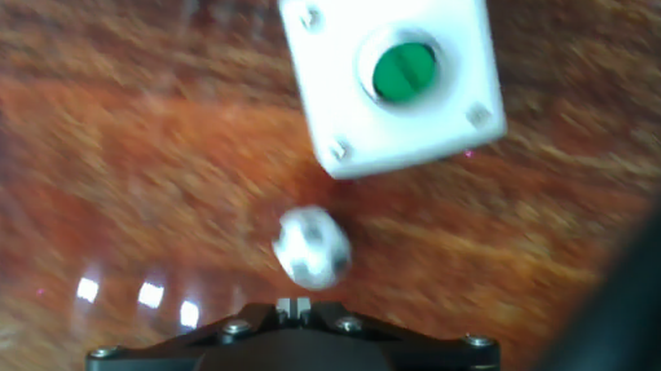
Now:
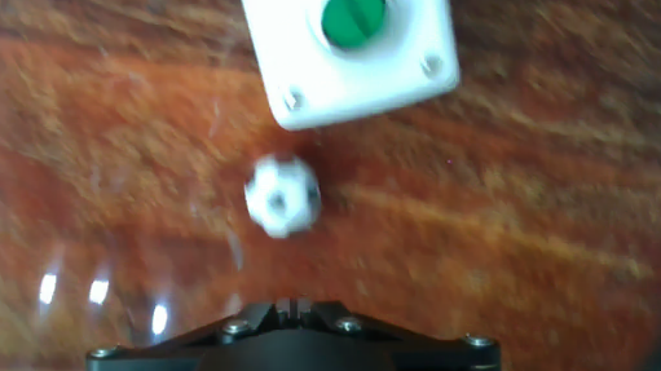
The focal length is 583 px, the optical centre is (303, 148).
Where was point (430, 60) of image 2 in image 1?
[476, 111]
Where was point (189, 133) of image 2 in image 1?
[228, 170]
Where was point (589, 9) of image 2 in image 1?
[622, 46]
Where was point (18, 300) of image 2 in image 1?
[61, 331]
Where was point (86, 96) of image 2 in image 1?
[128, 135]
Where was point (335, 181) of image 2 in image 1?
[371, 215]
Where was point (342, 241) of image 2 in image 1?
[376, 271]
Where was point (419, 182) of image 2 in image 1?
[453, 215]
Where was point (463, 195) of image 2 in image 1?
[496, 227]
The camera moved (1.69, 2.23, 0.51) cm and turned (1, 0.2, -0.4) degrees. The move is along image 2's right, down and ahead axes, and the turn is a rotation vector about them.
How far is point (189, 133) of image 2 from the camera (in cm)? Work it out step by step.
Same point in image 1: (228, 170)
Lens distortion: small
With the camera's turn undone = (228, 170) rotated by (-1, -0.2, 0.4) degrees = (226, 180)
Disparity in y = 180 − 133 = 47 px
Pixels from centre = 180 − 148 = 32 px
Depth = (focal length × move down − pixels from centre × move ahead) ÷ disparity = (583 × 2.23 − 32 × 0.51) ÷ 47 = (1300.09 − 16.32) ÷ 47 = 1283.77 ÷ 47 = 27.3 cm
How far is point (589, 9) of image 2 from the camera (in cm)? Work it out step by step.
Same point in image 1: (622, 46)
Lens distortion: small
With the camera's turn undone = (622, 46) rotated by (-1, -0.2, 0.4) degrees = (619, 59)
Disparity in y = 59 − 9 = 50 px
Pixels from centre = 59 − 148 = -89 px
Depth = (focal length × move down − pixels from centre × move ahead) ÷ disparity = (583 × 2.23 − (-89) × 0.51) ÷ 50 = (1300.09 − (-45.39)) ÷ 50 = 1345.48 ÷ 50 = 26.9 cm
